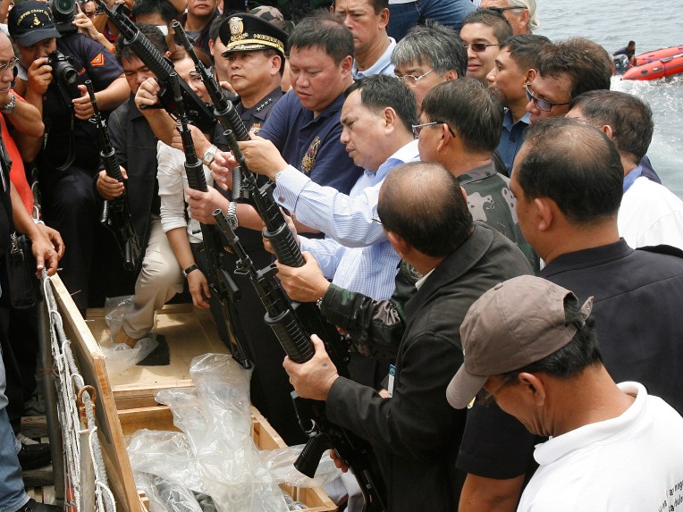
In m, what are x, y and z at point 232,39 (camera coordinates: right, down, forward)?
(-0.52, -1.04, 4.10)

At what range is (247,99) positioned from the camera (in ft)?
13.8

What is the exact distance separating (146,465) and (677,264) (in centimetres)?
218

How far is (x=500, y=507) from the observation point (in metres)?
1.99

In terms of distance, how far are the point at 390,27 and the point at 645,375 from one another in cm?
373

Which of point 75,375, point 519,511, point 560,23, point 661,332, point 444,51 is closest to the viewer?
point 519,511

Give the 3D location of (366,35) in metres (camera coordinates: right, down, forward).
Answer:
(0.12, -1.12, 4.33)

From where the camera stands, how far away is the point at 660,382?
2071 millimetres

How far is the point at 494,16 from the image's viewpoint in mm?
4336

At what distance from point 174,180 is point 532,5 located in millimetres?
2387

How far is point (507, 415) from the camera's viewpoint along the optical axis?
6.33 ft

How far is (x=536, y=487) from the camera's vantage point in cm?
161

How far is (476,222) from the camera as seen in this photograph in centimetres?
249

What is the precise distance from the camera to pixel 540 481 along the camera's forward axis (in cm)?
162

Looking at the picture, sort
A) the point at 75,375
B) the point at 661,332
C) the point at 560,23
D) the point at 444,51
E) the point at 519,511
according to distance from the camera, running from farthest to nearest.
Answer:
the point at 560,23
the point at 444,51
the point at 75,375
the point at 661,332
the point at 519,511

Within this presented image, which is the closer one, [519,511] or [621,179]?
[519,511]

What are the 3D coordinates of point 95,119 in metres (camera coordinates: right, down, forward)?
(-1.28, -0.71, 4.40)

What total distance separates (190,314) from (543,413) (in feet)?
11.4

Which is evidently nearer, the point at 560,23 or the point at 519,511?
the point at 519,511

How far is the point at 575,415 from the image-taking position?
64.8 inches

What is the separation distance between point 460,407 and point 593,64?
72.3 inches

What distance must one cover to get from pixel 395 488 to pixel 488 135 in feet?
3.69
